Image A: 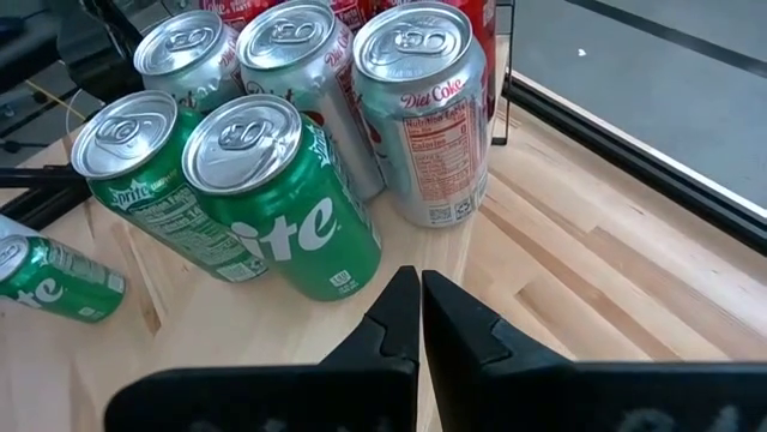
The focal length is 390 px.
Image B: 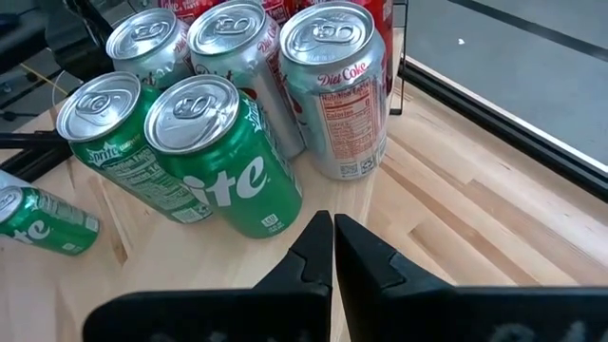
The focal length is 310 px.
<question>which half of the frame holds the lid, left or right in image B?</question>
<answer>left</answer>
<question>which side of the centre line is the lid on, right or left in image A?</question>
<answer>left</answer>
